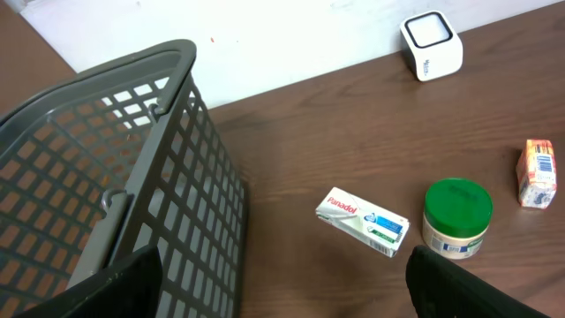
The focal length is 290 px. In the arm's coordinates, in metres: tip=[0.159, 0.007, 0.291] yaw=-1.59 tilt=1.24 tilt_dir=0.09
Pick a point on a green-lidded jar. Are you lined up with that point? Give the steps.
Green-lidded jar: pixel (457, 208)
Where the gripper would land if it went straight down: below the picture
Gap right in the picture ~ 0.128 m
Gap up in the picture ~ 0.134 m
Picture right, in the arm's axes = (cos(yaw), sin(yaw)) = (cos(-1.59), sin(-1.59)) = (-0.019, -1.000)
Picture up, in the arm's axes = (-sin(yaw), cos(yaw)) = (1.000, -0.019)
Move = gap right * picture right + gap up * picture up = 0.128 * (-0.019, -1.000) + 0.134 * (1.000, -0.019) = (0.132, -0.131) m
Target = tip + move = (0.159, 0.007) + (0.132, -0.131) = (0.291, -0.124) m
Length of the move = sqrt(0.132**2 + (-0.131)**2) = 0.186 m
Lined up (within 0.02 m)? 0.186 >= 0.02, so no
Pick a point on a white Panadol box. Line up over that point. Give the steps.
White Panadol box: pixel (369, 222)
Where the gripper would land if it went straight down: below the picture
Gap right in the picture ~ 0.037 m
Gap up in the picture ~ 0.167 m
Picture right, in the arm's axes = (cos(yaw), sin(yaw)) = (cos(-1.59), sin(-1.59)) = (-0.019, -1.000)
Picture up, in the arm's axes = (-sin(yaw), cos(yaw)) = (1.000, -0.019)
Move = gap right * picture right + gap up * picture up = 0.037 * (-0.019, -1.000) + 0.167 * (1.000, -0.019) = (0.166, -0.040) m
Target = tip + move = (0.159, 0.007) + (0.166, -0.040) = (0.325, -0.033) m
Length of the move = sqrt(0.166**2 + (-0.040)**2) = 0.171 m
Lined up to begin with (within 0.02 m)? 0.171 >= 0.02, so no
